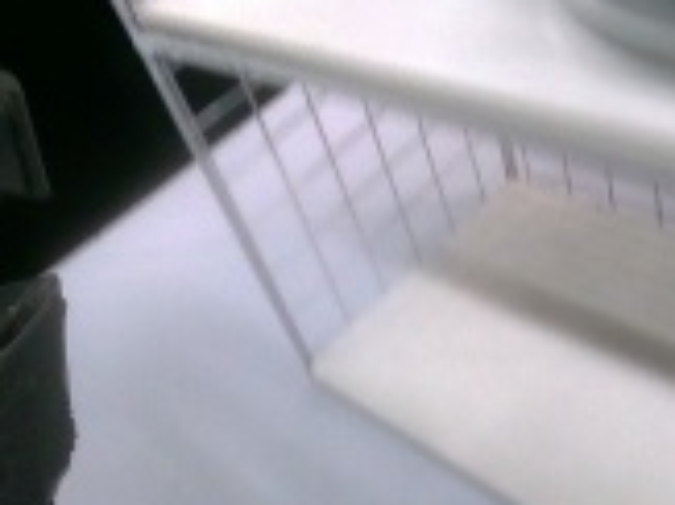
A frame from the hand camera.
> Find the distance between the spot at [387, 362] and the camera. Round it. Reply in plain English.
I'd estimate 16 inches.
> Is the spot at [561, 22] further back in the scene than the spot at [10, 101]? (yes/no)
yes
> Quick one: depth of the spot at [499, 424]? Round it. Reply in plain English.
It's roughly 14 inches from the lens.
> Report the depth value at the spot at [445, 43]. Round it. Reply in plain English.
About 9 inches from the camera.
